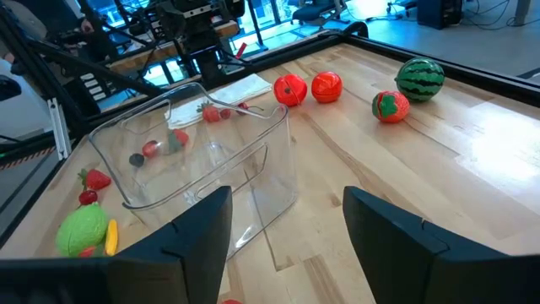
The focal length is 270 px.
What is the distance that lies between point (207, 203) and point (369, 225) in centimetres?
5.2

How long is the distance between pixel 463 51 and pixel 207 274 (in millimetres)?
3046

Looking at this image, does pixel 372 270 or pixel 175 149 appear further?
pixel 175 149

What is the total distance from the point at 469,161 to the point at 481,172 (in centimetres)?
2.0

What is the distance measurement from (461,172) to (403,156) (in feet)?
0.197

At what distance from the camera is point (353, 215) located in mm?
101

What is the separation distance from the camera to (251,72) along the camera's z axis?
0.730m

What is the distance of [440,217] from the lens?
0.247m

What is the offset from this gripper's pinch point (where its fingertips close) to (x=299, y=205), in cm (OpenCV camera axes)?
(2.3, 4.2, 19.6)

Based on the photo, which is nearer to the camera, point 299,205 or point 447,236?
point 447,236

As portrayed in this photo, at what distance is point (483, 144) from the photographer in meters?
0.305

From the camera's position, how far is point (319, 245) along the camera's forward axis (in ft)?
0.844

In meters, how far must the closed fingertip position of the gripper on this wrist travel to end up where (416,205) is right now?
0.207

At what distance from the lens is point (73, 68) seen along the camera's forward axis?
24.56 inches

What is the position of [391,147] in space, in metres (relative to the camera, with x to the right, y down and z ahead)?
(0.153, -0.005, 0.343)

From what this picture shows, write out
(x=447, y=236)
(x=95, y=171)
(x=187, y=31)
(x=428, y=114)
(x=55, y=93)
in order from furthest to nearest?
1. (x=55, y=93)
2. (x=187, y=31)
3. (x=95, y=171)
4. (x=428, y=114)
5. (x=447, y=236)

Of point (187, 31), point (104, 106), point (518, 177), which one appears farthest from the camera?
point (104, 106)

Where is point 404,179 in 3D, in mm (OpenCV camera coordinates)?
(146, 30, 295)

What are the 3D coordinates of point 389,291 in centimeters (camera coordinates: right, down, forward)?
(3.5, 4.1, 7.9)

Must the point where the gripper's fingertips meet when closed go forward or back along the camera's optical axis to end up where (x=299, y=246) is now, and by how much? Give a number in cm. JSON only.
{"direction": "forward", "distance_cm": 15.3}

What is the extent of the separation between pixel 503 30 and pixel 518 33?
0.507 ft

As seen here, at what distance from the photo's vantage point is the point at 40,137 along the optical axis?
2.152 feet

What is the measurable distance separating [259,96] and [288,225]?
0.365m

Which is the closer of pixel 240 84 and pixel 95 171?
pixel 95 171

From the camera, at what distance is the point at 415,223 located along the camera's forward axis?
0.075 metres

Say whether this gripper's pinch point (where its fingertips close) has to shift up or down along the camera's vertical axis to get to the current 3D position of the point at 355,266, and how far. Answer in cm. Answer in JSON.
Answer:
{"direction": "down", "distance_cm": 7.9}

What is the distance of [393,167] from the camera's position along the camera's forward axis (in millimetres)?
314
